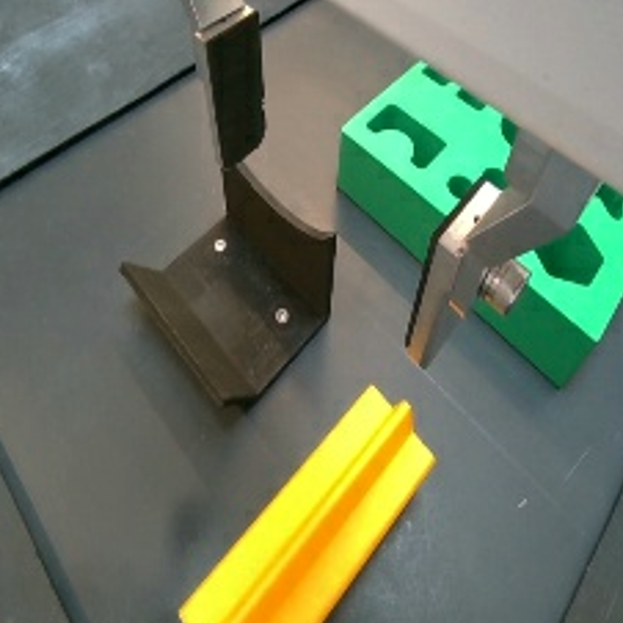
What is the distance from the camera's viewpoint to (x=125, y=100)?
444 mm

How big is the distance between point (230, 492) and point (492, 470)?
0.177m

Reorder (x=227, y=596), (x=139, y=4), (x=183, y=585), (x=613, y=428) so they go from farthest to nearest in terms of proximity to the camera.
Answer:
1. (x=139, y=4)
2. (x=613, y=428)
3. (x=183, y=585)
4. (x=227, y=596)

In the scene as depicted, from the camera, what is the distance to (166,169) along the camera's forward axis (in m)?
0.415

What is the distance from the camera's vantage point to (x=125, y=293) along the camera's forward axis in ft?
1.143

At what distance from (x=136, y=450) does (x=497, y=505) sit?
0.243 meters

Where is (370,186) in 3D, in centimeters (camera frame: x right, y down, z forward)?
(5.2, -8.2, 37.7)

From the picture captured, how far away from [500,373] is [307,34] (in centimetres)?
38.6

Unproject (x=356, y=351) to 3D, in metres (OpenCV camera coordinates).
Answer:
(0.035, 0.023, 0.332)

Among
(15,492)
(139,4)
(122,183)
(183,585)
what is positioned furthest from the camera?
(139,4)

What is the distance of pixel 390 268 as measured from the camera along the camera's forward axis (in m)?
0.369

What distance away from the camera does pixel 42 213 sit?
0.384 m

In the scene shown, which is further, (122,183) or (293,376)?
(122,183)

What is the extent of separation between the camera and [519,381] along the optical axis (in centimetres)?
32.5

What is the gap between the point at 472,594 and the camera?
259mm

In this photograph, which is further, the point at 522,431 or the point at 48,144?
the point at 48,144

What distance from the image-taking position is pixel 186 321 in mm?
314

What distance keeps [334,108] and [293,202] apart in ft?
0.387

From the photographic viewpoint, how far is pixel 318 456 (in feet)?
0.849

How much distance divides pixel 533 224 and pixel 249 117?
4.58 inches

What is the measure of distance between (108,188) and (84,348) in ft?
0.438

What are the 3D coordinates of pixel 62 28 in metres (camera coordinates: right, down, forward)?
(-0.246, -0.210, 0.416)
